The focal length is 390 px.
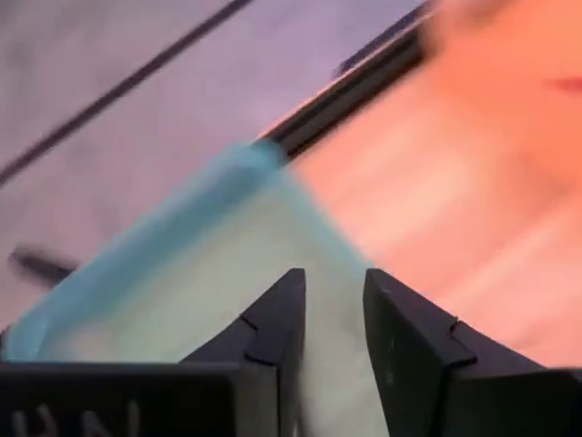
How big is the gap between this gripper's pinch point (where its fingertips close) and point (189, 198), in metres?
0.154

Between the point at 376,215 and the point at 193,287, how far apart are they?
136 mm

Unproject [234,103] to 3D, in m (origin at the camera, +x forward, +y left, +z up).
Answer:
(1.306, 0.185, 0.378)

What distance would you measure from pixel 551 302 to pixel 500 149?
0.105 meters

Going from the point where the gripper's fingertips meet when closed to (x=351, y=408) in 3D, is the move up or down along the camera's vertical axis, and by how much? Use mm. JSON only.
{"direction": "down", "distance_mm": 91}

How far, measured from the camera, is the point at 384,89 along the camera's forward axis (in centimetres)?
30.1

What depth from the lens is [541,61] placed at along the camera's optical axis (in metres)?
0.281

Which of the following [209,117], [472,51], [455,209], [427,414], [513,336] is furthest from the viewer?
[209,117]

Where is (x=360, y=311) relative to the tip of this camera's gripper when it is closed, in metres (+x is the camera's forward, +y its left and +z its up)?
(0.137, -0.031, -0.038)

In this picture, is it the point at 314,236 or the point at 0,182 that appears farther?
the point at 0,182

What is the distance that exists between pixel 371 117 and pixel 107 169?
1.241m

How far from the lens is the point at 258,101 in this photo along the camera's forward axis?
1.287m

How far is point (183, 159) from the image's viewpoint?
1269 millimetres

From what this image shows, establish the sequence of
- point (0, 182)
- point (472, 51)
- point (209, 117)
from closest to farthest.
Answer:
point (472, 51)
point (209, 117)
point (0, 182)

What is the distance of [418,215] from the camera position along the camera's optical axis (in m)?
0.260

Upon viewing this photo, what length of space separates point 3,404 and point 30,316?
0.761ft

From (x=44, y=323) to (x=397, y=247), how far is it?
222mm

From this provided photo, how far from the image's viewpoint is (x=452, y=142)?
0.274m

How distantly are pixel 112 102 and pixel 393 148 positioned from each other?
4.675 ft

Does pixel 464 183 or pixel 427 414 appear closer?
pixel 427 414

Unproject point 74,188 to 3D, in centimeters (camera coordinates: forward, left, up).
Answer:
(133.4, 72.8, 10.0)

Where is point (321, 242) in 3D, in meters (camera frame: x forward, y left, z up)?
(0.268, -0.021, -0.016)

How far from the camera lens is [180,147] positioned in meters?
1.292

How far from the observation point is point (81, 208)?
1295mm

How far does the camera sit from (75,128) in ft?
4.729

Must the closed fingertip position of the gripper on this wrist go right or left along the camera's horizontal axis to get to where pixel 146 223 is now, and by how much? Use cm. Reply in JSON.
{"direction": "left", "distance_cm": 9.8}

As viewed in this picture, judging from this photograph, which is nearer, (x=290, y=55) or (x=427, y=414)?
(x=427, y=414)
